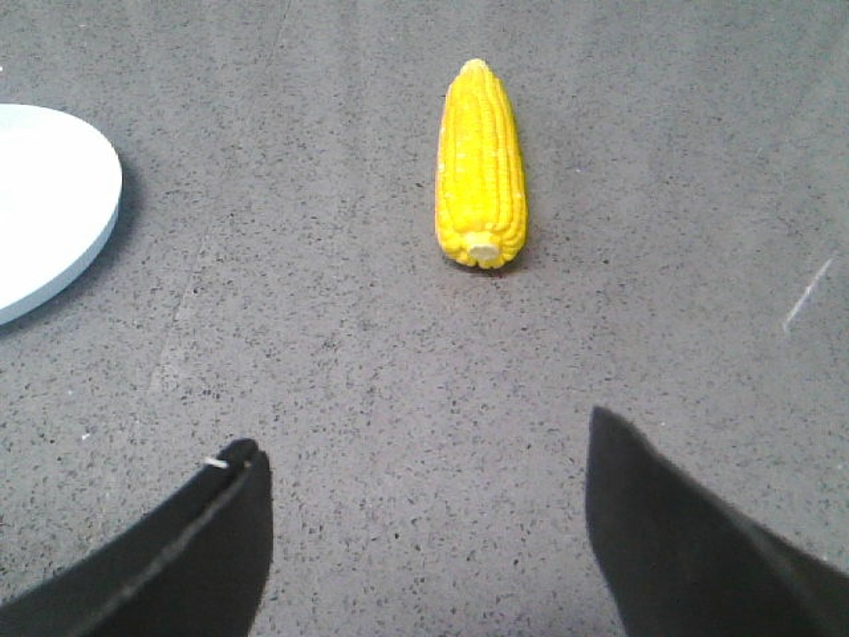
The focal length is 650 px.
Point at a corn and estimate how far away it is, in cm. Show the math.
Location: (480, 162)
Edges: (437, 164), (523, 164)
Span in pixels = 523 − 437 = 86 px
Actual span ≈ 5.0 cm
Depth = focal length × actual span / span in pixels = 650 × 5.0 / 86 = 37.8 cm
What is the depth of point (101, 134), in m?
0.44
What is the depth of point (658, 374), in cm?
33.6
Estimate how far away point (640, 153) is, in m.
0.45
